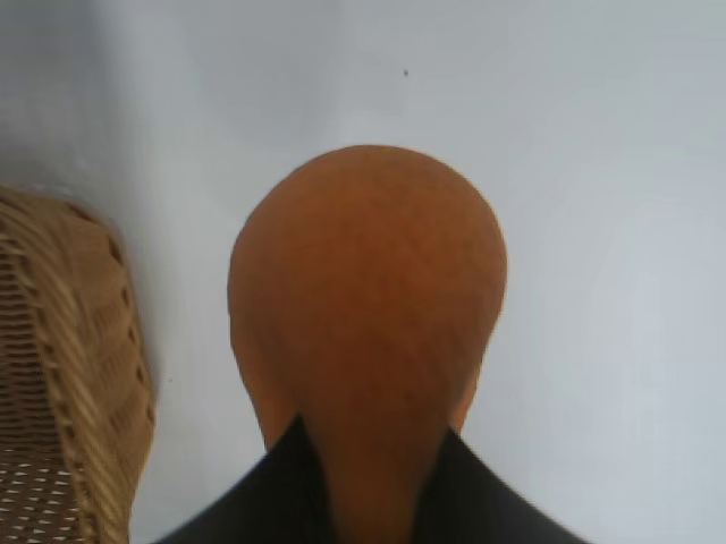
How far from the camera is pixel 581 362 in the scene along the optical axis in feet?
0.937

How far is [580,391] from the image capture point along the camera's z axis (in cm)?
29.0

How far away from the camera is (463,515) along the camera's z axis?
0.228 feet

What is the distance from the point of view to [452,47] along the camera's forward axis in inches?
9.74

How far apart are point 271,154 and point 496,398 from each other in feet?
0.546

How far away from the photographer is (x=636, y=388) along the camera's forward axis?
286 millimetres

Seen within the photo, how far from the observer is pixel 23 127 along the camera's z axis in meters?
0.275

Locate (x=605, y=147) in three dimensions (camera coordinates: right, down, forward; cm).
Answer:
(11.0, -4.9, 25.3)

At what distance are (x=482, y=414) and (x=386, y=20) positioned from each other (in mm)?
198

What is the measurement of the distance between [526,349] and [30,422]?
0.882ft

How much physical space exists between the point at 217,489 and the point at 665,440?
24.1 centimetres

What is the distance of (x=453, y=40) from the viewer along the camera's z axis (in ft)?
0.809

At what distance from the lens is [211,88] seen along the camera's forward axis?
0.264m

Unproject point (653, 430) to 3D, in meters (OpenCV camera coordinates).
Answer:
(0.151, 0.085, 0.291)

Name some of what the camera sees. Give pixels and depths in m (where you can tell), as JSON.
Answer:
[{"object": "basket", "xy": [79, 373], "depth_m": 0.212}, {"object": "orange", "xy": [369, 306]}]
